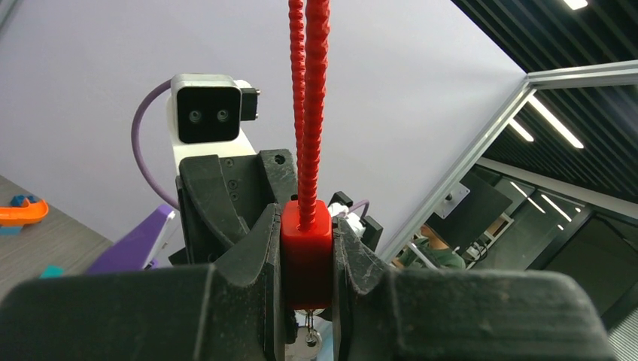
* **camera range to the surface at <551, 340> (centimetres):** 3.1
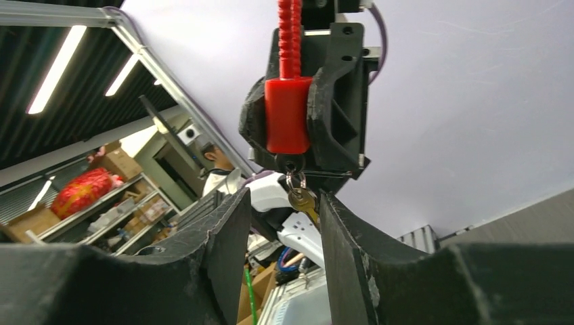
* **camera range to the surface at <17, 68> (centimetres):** 239.5
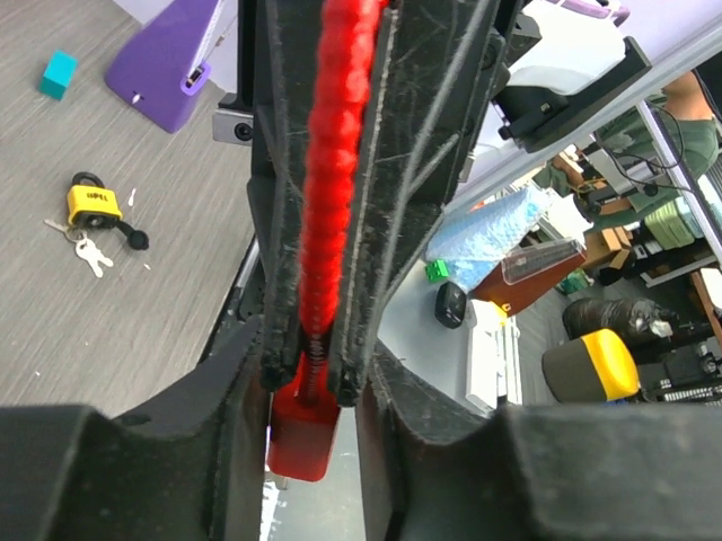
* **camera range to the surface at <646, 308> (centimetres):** 309.8
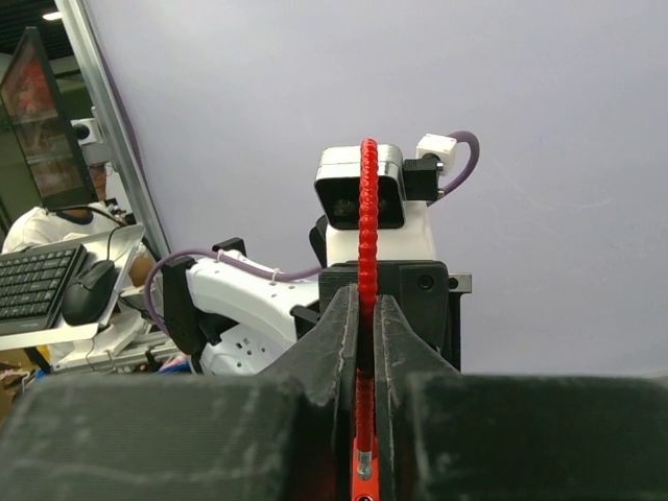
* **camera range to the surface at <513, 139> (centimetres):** 68.3
